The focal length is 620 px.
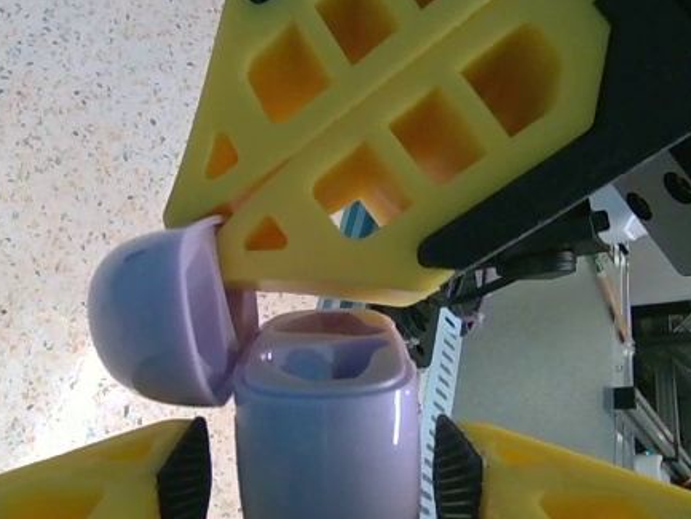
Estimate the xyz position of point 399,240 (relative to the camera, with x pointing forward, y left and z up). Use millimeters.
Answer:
(78, -7, 2)

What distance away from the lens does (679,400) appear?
357.9cm

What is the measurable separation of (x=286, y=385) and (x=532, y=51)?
49mm

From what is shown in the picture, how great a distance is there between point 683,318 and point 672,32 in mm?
3798

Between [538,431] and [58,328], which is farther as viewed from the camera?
[538,431]

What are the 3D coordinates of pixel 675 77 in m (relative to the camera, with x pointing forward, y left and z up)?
(0.068, -0.036, 0.020)

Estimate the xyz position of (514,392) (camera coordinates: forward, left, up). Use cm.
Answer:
(60.9, -16.1, -12.6)

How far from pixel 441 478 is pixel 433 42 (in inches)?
2.34

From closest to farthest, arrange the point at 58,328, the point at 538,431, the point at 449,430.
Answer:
1. the point at 449,430
2. the point at 58,328
3. the point at 538,431

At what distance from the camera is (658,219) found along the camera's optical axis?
0.404 feet

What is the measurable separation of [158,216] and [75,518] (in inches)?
10.31

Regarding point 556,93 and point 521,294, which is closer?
point 556,93

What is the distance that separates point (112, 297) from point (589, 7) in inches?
2.50

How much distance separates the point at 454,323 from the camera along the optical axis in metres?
0.535

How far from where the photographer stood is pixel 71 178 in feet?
0.927

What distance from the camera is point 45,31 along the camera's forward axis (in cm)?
28.4

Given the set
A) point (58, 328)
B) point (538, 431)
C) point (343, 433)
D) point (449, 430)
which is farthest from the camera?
point (538, 431)

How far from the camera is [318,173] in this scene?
8.1 centimetres

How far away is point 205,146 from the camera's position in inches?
3.35

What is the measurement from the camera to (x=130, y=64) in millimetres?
319

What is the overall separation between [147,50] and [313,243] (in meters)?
0.292

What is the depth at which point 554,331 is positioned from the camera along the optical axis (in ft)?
2.345
